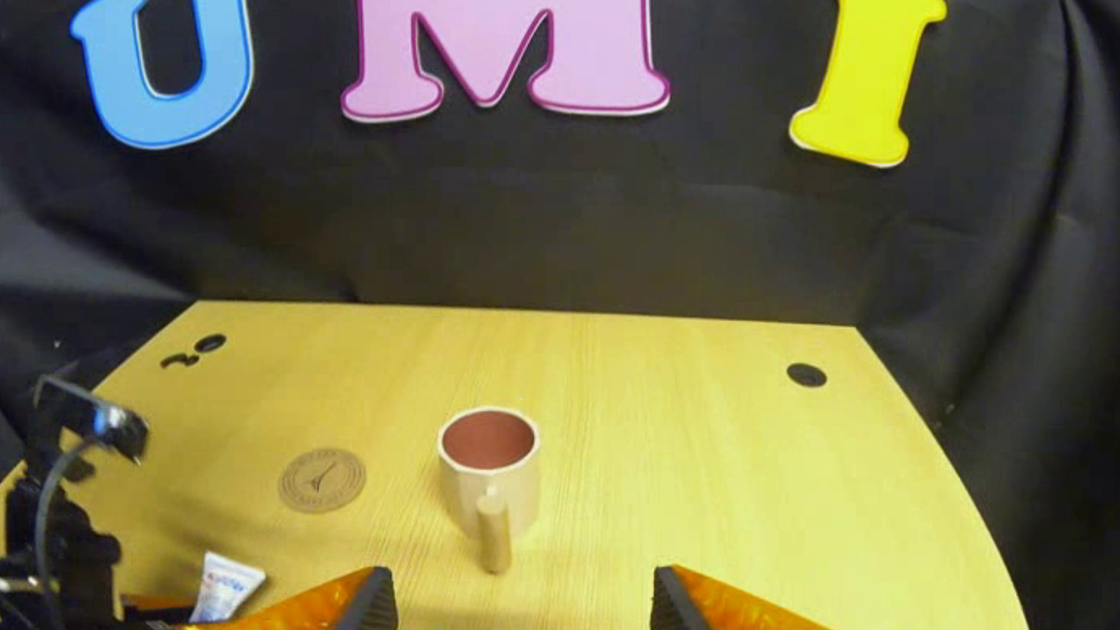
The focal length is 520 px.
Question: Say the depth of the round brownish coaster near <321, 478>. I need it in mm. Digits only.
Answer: 478

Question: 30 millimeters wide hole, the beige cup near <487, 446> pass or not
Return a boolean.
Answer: false

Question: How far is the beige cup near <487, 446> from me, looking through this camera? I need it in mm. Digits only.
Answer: 426

